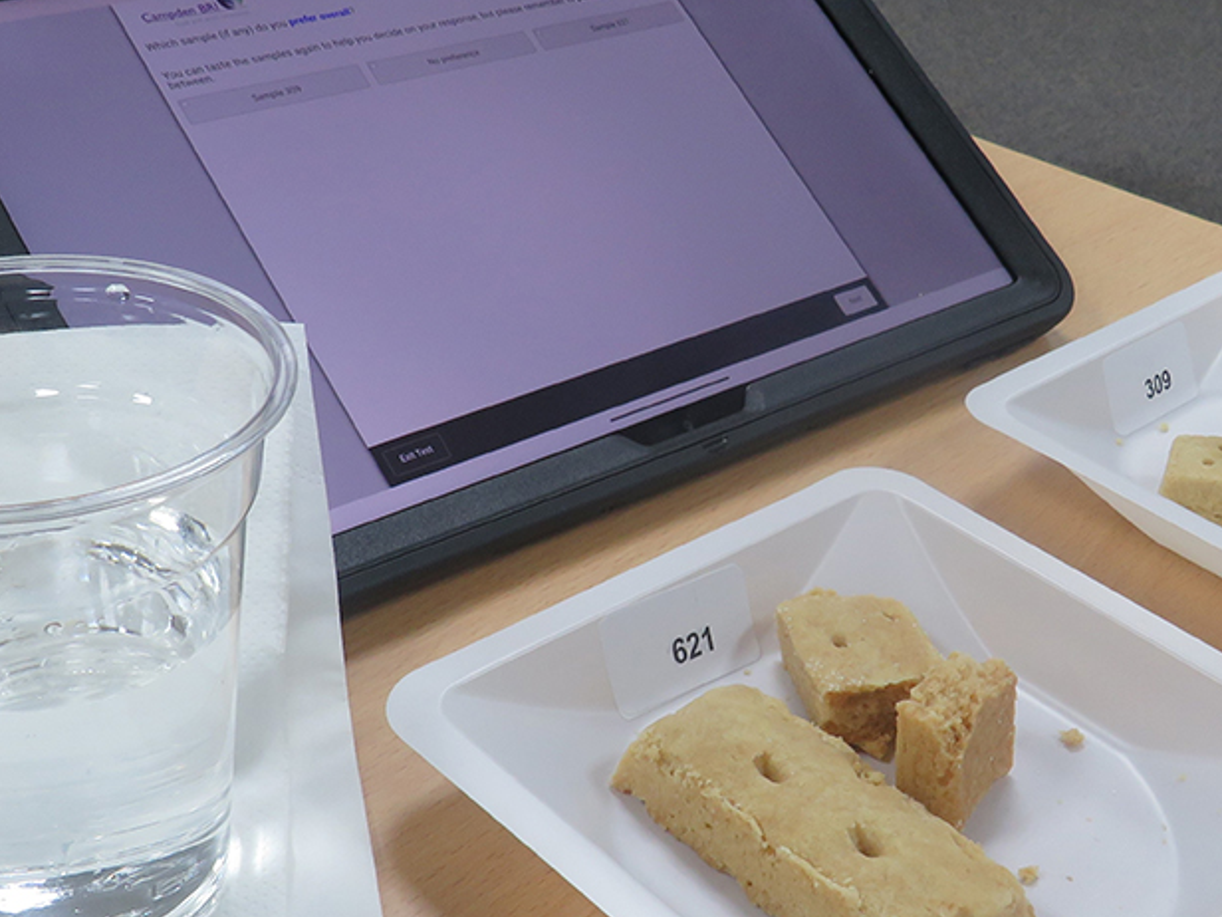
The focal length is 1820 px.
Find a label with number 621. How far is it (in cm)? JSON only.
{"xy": [679, 642], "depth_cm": 32.6}
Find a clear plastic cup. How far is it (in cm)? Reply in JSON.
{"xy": [34, 572], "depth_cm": 23.9}
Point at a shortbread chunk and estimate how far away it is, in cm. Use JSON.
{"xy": [828, 848], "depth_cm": 27.2}
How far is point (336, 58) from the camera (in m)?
0.362
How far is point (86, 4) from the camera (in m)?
0.341
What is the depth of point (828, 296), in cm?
39.6
